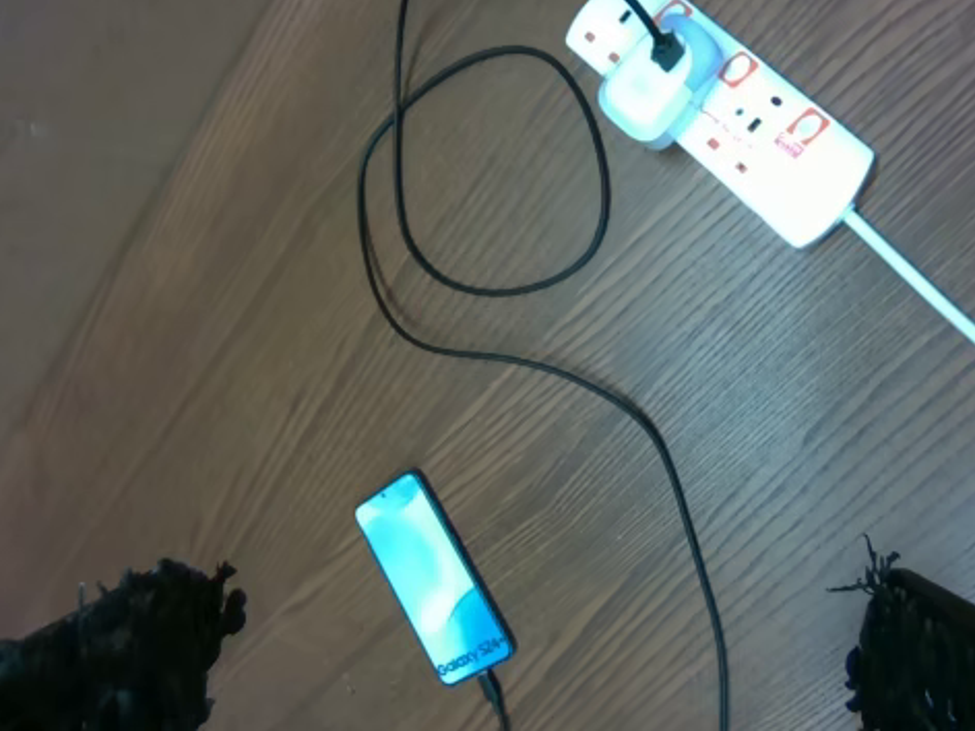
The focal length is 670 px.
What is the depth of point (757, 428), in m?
0.419
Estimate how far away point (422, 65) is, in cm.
50.6
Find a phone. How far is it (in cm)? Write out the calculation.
Location: (414, 542)
Edges: (384, 487), (482, 671)
Size in pixels = sqrt((482 - 384)^2 + (671 - 487)^2) = 208 px
True size ≈ 15.9 cm
Depth = focal length * true size / size in pixels = 670 * 15.9 / 208 = 51.2 cm
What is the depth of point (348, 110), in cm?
53.7
